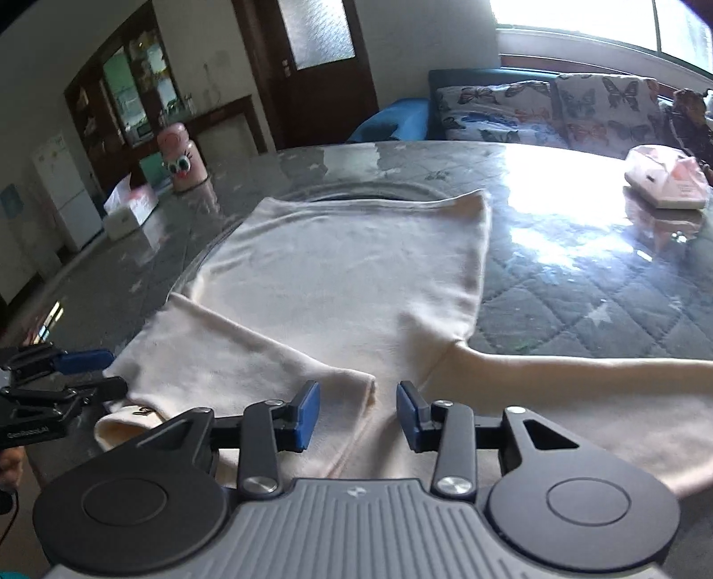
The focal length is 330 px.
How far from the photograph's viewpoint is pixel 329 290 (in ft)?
0.863

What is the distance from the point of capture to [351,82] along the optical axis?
183.8 centimetres

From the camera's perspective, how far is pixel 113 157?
3.023m

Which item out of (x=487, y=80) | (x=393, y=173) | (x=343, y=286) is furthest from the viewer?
(x=487, y=80)

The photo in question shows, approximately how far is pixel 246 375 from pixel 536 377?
17.2cm

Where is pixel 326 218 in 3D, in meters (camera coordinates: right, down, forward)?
(-0.033, -0.100, 0.358)

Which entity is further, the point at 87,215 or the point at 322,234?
the point at 87,215

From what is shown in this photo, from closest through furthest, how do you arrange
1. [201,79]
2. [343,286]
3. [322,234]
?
[343,286], [322,234], [201,79]

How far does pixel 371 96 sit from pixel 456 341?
2066mm

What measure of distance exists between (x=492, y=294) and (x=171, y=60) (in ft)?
10.122

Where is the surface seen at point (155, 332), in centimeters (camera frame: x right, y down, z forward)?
(-17.0, 2.0, 24.3)

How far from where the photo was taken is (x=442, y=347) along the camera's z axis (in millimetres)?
181

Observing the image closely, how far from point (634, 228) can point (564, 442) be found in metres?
0.318

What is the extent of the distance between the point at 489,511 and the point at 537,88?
71.61 inches

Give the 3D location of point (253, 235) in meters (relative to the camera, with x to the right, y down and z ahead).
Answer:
(-0.119, -0.085, 0.364)

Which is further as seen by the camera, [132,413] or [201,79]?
[201,79]

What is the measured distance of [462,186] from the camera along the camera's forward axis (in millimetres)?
359

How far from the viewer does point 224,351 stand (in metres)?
0.221

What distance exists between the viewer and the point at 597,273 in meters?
0.214

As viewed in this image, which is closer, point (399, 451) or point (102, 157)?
point (399, 451)

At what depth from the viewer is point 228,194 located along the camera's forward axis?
50.9 centimetres

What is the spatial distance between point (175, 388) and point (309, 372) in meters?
0.106

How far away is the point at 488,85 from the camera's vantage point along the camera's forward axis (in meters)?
1.342
